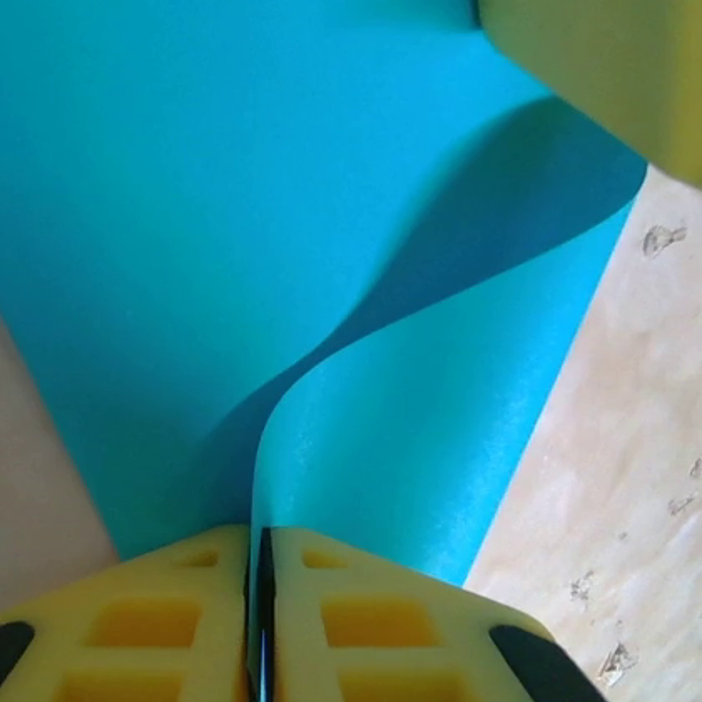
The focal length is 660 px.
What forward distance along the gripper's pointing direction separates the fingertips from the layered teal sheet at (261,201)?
0.3 in
